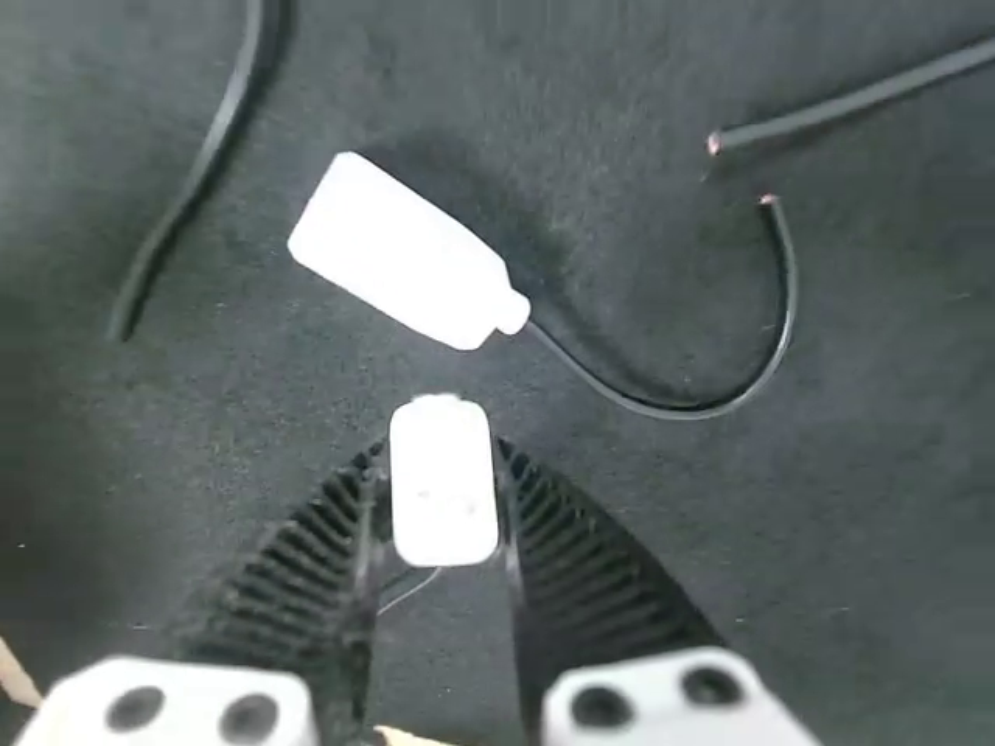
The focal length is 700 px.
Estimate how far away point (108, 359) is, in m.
0.201
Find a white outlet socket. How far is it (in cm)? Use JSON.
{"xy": [408, 272], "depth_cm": 15.6}
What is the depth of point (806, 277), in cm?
18.0
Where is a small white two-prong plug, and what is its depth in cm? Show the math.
Position in the image: (442, 479)
Edges: (390, 482), (493, 478)
Apparent size = √((493 - 390)² + (482 - 478)²) = 103 px
Real size ≈ 1.7 cm
Depth = focal length · real size / apparent size = 700 · 1.7 / 103 = 11.6 cm
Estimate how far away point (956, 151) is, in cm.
16.4
